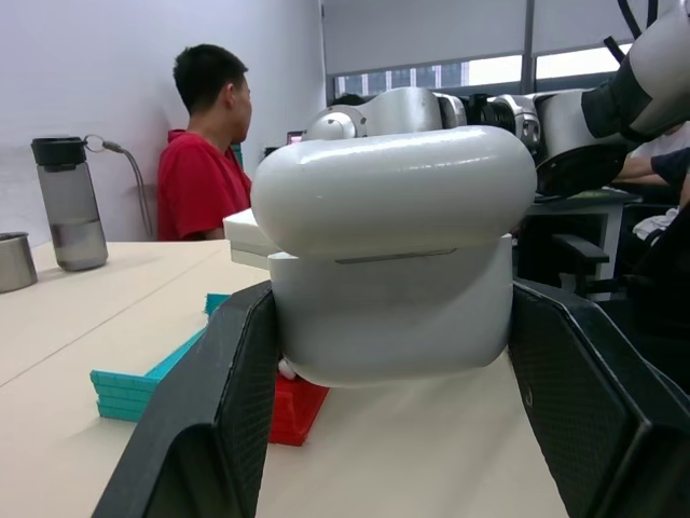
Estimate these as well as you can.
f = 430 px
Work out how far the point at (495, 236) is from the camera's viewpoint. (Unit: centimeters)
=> 8.1
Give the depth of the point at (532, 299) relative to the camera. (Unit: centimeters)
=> 8.2
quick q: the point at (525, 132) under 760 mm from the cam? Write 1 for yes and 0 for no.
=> 1
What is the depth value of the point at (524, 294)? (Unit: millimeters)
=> 86
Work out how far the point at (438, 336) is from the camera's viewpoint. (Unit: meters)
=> 0.087
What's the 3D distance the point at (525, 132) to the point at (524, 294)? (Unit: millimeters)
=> 266
